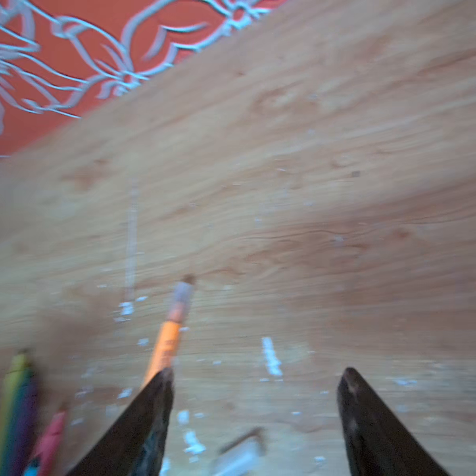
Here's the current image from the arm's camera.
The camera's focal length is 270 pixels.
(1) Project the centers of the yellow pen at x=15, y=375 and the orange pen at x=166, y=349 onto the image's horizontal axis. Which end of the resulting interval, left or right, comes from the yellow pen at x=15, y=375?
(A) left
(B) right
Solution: A
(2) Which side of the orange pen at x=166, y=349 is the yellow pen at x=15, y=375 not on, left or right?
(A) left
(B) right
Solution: B
